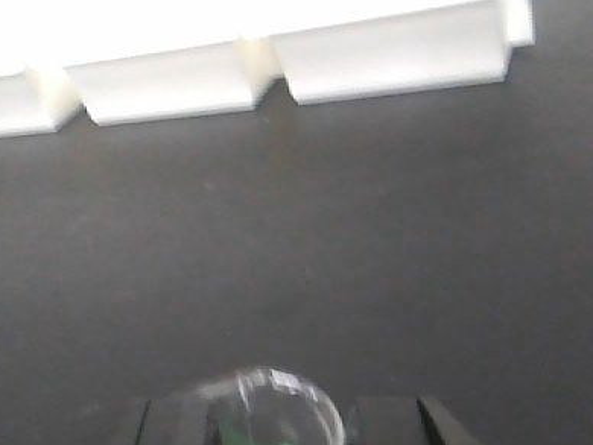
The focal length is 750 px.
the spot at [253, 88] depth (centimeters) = 47.7
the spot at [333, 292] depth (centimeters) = 29.7
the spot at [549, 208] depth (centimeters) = 30.9
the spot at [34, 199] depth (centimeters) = 45.0
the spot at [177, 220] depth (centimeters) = 38.2
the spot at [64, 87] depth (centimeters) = 54.6
